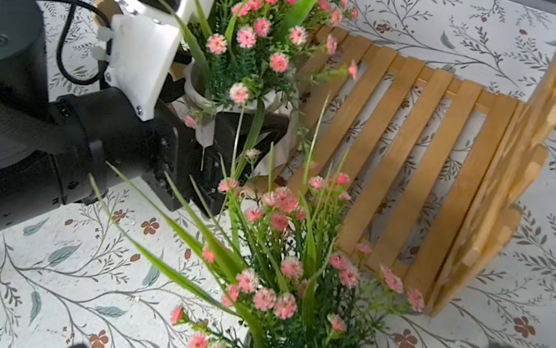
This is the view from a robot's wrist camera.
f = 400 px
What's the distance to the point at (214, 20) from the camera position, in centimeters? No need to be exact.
It's roughly 25 centimeters from the lens.

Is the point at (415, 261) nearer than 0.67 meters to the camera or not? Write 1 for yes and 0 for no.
1

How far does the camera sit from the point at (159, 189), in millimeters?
It's roughly 284 millimeters from the lens.

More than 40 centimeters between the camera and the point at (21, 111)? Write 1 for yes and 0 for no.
0

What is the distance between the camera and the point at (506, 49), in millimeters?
It's 440 millimeters away.

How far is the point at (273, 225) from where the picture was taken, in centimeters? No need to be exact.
Roughly 21 centimeters from the viewpoint.

